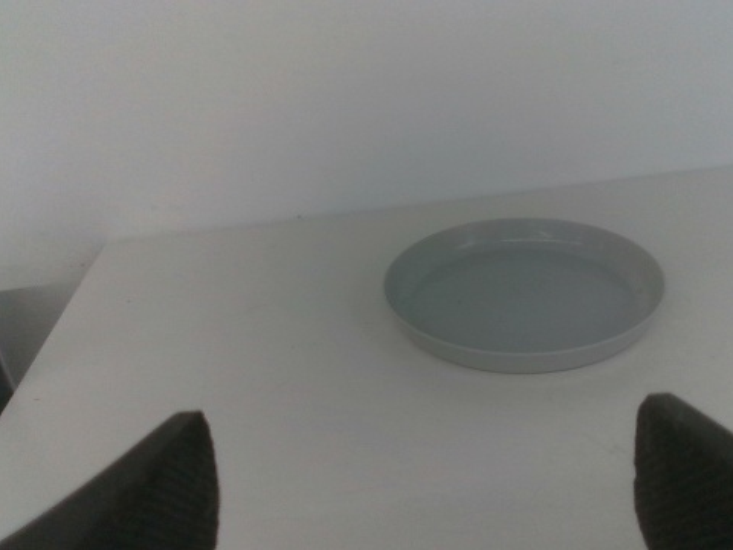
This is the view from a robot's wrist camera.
Tell me the distance from the viewpoint to the point at column 245, row 190. Answer in meters. Return JSON. Answer: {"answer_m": 0.640}
Can you tell how far the point at column 202, row 405 is from the camera? Answer in meters. Return JSON. Answer: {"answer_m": 0.423}
From where the camera sits, does the grey-blue bowl at column 526, row 291 lie nearer than the point at column 730, row 75? Return JSON. Answer: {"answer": true}
Find the distance between the point at column 202, row 405 and the grey-blue bowl at column 526, row 291. Answer in meters. Return JSON. Answer: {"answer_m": 0.231}
Please compare the point at column 310, row 463 and the point at column 318, row 158 and say which is nearer to the camera. Return JSON. Answer: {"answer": "point at column 310, row 463"}
I want to know how far the point at column 385, row 124 is from the camera. Answer in meters. Return JSON. Answer: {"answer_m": 0.617}
